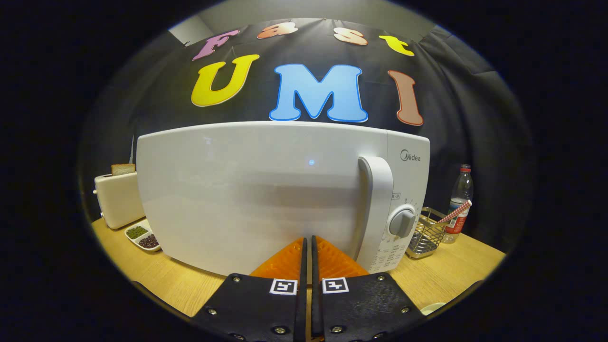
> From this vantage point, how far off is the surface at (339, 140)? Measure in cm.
12.9 cm
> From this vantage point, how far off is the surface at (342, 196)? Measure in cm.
13.7 cm
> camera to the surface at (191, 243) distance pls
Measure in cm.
13.6 cm
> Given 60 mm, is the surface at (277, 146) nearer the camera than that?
no
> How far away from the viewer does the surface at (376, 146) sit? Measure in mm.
132 mm
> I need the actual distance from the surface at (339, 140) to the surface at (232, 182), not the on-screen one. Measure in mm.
104 mm
